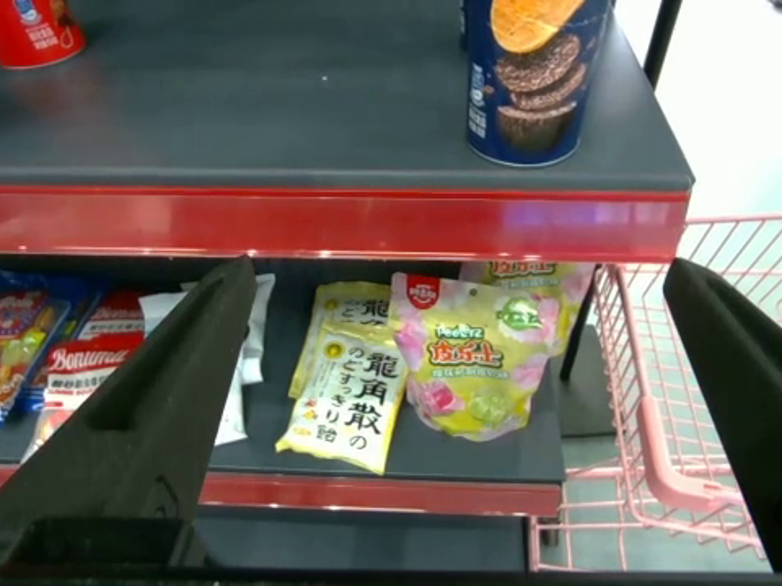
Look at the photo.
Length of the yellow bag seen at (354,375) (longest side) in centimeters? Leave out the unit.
17.2
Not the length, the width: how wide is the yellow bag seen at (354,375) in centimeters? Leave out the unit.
12.0
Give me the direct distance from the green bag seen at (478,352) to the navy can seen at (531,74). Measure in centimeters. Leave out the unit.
33.6
